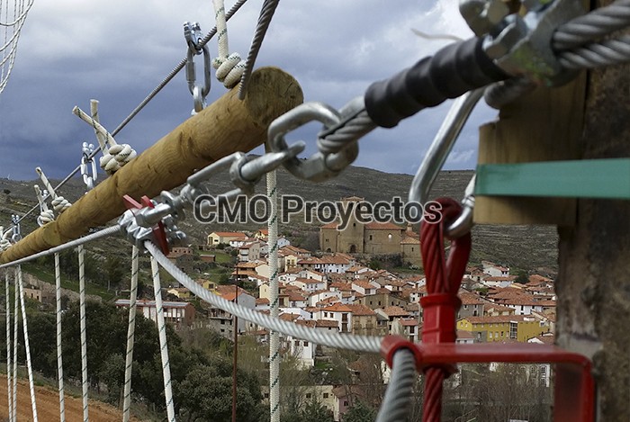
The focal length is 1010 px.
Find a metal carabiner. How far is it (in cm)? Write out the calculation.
Position in the image: (441, 157)
Endpoints: (446, 234), (459, 97)
Size in pixels = sqrt((459 - 446)^2 + (234 - 97)^2) = 138 px
Physical size: about 10.0 cm
Distance = focal length * physical size / size in pixels = 1010 * 10.0 / 138 = 73.2 cm
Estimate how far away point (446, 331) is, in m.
0.73
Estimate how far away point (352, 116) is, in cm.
72.9
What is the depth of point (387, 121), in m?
0.71
